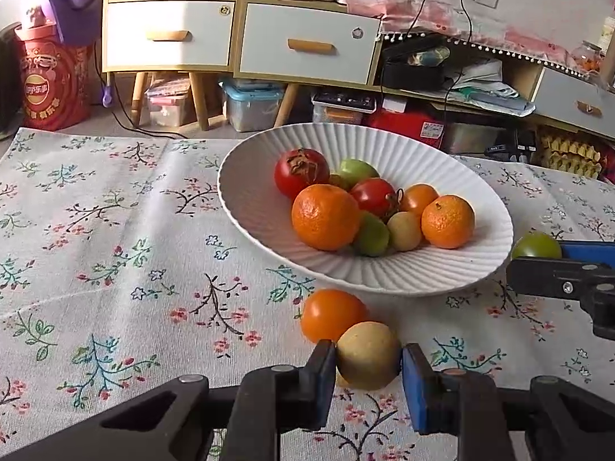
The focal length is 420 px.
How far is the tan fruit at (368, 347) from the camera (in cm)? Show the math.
Physical span ≈ 2.6 cm
Edge pixels: (367, 321), (371, 391)
Span in the image = √((371 − 367)² + (391 − 321)²) = 70 px
Depth = focal length × physical span ÷ span in the image = 420 × 2.6 ÷ 70 = 15.6 cm
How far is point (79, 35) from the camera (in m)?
0.87
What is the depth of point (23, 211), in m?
0.25
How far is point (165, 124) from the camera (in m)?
1.11
